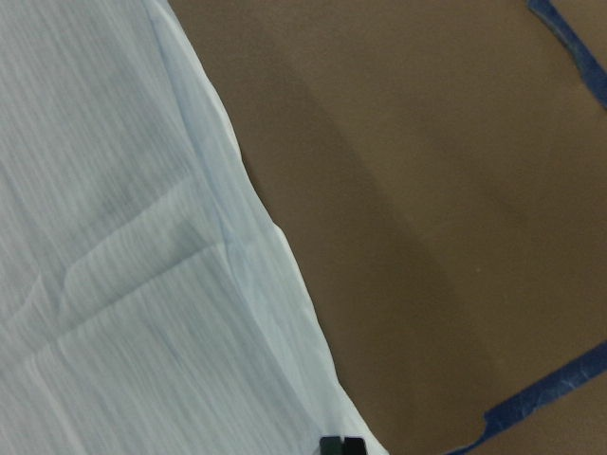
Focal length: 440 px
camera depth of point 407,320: 193 millimeters
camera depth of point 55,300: 210 millimeters
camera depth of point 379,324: 194 millimeters
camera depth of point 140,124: 216 millimeters
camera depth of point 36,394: 209 millimeters
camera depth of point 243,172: 207 millimeters
